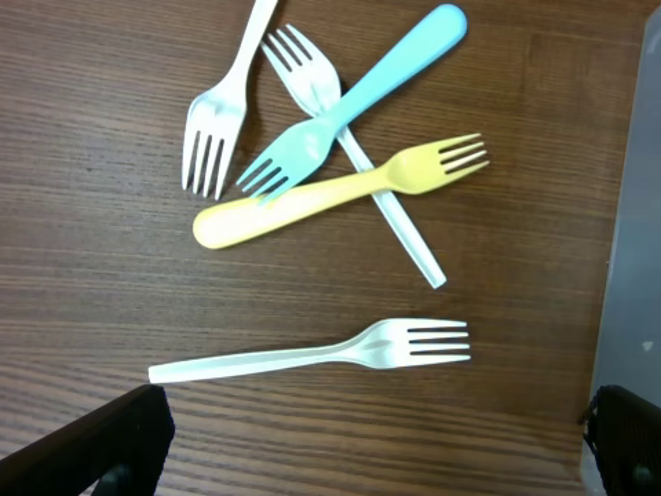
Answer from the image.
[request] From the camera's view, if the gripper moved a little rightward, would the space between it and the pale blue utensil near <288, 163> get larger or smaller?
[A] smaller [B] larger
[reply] B
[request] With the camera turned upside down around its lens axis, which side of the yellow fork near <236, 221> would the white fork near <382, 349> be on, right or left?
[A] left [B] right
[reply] A
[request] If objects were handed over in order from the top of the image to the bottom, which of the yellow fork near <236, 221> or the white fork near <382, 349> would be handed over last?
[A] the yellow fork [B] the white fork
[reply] B
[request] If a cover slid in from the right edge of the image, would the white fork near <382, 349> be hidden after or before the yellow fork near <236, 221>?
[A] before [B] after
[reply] A
